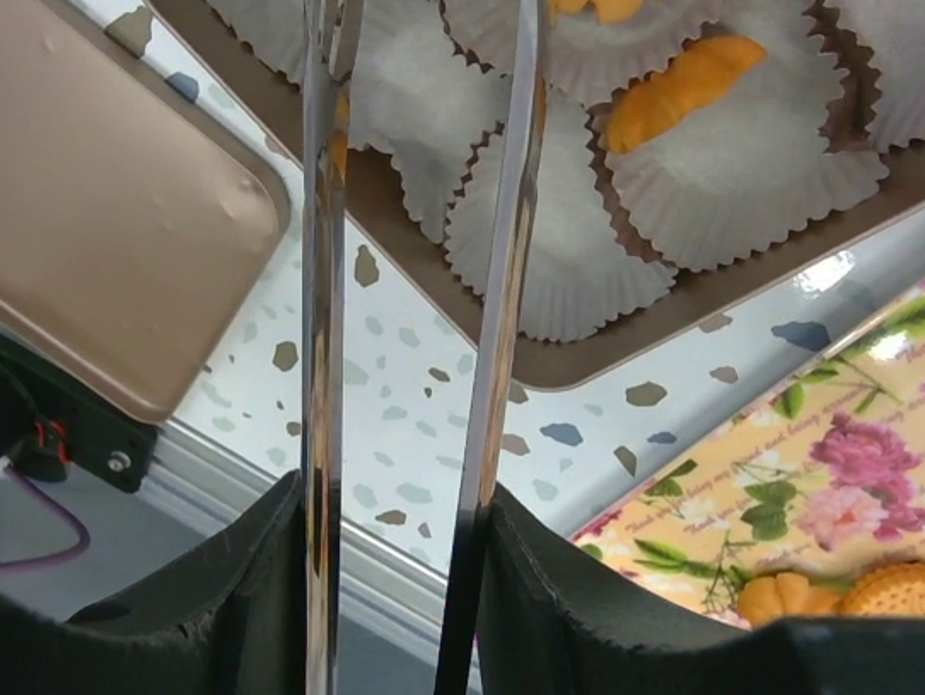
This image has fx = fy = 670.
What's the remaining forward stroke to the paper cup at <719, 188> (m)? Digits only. 0.090
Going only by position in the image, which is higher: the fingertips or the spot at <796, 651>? the fingertips
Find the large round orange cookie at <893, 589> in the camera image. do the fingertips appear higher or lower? higher
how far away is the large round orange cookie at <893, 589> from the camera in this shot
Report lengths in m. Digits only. 0.268
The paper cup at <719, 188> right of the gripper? yep
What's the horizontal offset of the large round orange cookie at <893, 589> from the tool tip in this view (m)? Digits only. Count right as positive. +0.202
